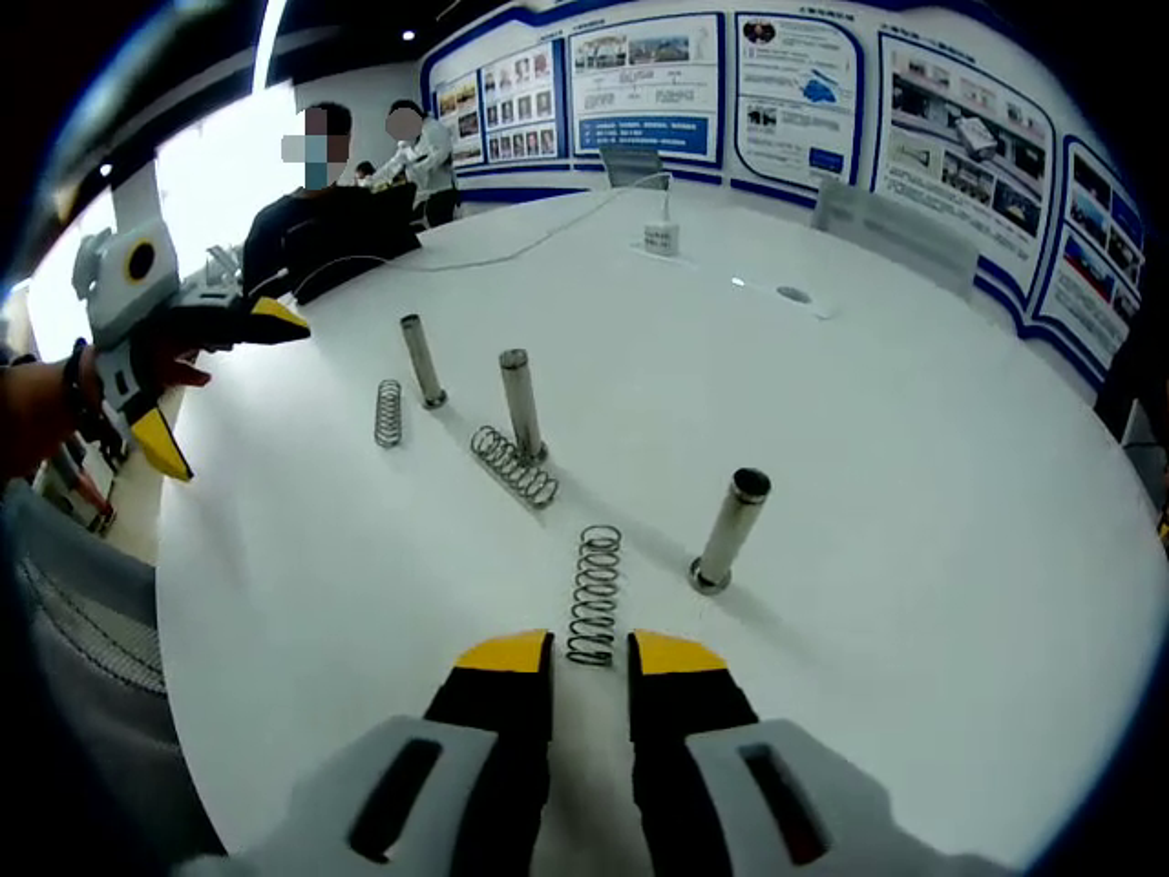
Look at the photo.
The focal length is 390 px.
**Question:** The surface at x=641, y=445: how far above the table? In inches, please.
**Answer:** 0.0 inches.

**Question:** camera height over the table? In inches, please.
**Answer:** 5.3 inches.

